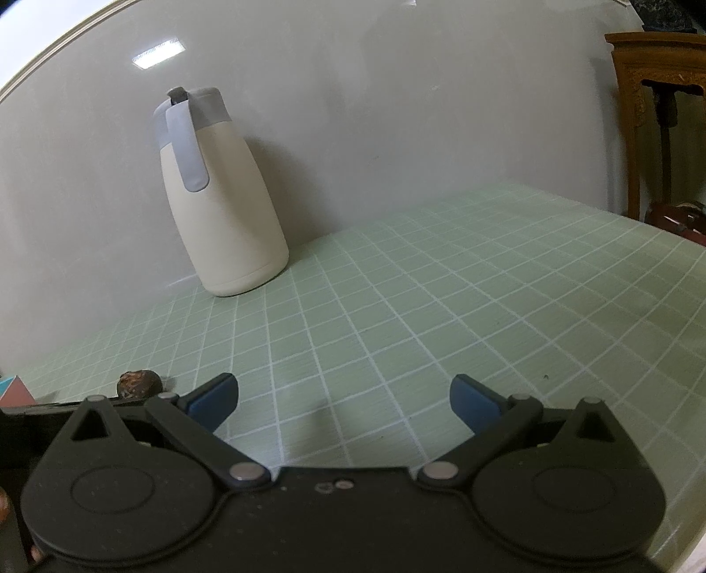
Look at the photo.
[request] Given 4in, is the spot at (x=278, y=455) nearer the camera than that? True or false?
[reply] false
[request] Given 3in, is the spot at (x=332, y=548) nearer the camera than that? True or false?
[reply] true
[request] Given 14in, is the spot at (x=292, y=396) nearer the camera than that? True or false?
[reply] true
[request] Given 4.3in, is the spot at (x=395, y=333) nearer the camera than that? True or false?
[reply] false
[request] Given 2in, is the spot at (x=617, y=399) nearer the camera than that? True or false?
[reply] false
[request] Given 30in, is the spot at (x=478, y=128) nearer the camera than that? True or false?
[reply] true
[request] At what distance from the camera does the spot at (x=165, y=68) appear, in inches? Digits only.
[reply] 14.3
